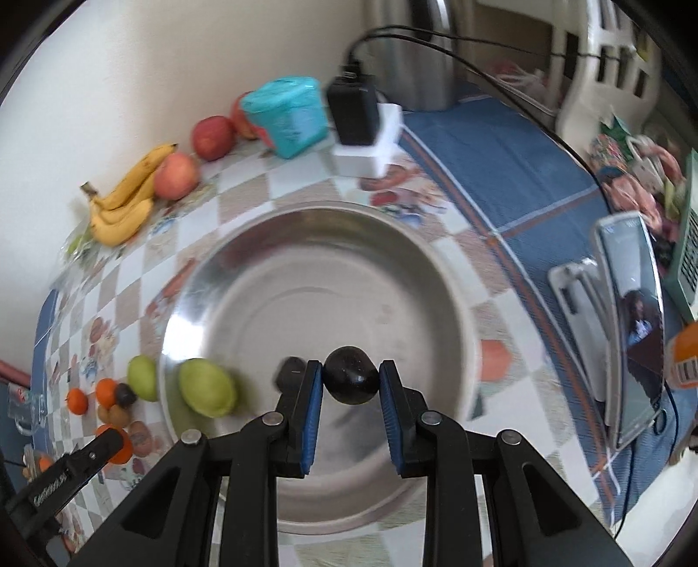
* **the dark fruit at (350, 380) distance to camera (cm):** 11
* **the worktop at (279, 192) distance to camera (cm):** 26
* **the steel bowl at (419, 279) distance to camera (cm):** 17
